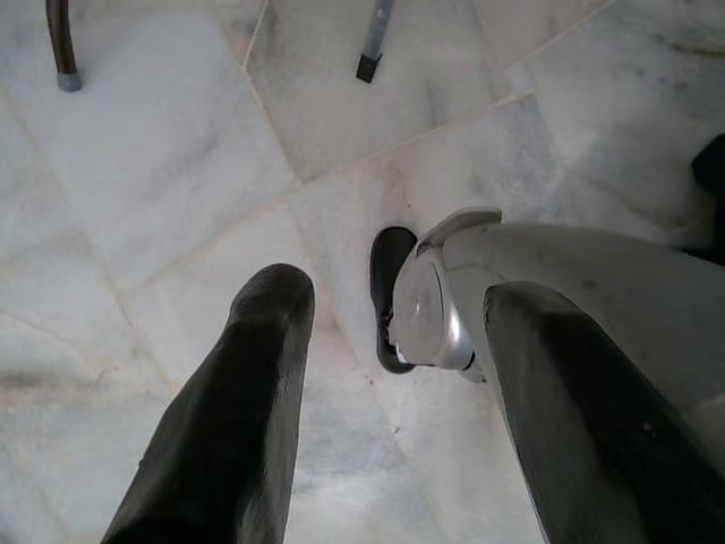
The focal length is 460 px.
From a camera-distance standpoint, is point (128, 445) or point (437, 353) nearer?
point (437, 353)

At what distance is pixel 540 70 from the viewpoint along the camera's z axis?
0.61 metres

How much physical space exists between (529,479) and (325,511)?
25.69 inches

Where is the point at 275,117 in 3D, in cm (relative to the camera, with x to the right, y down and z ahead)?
(-12.0, -20.6, 60.6)

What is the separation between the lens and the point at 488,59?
23.95 inches

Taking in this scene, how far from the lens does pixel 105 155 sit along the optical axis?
23.96 inches

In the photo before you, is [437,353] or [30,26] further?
[30,26]

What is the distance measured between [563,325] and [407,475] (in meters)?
0.64

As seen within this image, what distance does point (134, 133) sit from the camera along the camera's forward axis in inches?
23.86

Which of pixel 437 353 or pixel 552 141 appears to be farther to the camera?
pixel 552 141

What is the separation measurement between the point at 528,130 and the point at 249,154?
0.38 meters

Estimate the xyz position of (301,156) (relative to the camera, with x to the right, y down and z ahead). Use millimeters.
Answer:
(-86, -155, 612)

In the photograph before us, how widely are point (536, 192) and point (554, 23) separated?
0.22 m

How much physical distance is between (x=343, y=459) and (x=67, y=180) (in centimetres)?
53.6

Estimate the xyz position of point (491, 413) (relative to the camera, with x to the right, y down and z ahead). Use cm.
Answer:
(17.6, 19.8, 64.9)

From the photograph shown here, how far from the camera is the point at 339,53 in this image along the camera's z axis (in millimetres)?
600

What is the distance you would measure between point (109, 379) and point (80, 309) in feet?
0.34

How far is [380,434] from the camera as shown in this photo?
64.7 centimetres

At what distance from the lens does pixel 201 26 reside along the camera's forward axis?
23.37 inches

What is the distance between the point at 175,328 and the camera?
24.85 inches

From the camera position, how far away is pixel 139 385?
0.64m
